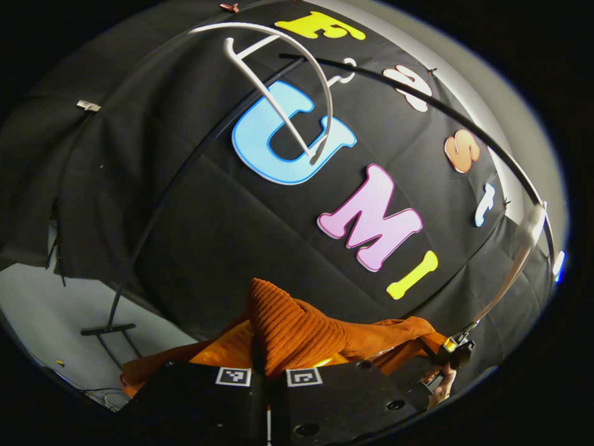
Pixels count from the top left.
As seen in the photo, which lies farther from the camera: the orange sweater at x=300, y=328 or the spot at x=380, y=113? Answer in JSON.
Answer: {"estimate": "spot at x=380, y=113"}
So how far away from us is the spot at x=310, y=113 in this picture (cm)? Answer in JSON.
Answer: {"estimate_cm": 50.3}
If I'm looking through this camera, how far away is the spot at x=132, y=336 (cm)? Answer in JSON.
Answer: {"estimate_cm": 54.8}
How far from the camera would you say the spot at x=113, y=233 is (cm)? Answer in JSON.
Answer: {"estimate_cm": 54.3}
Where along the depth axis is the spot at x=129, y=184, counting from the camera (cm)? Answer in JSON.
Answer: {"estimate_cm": 49.3}
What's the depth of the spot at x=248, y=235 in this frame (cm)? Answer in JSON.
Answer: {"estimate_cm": 61.2}
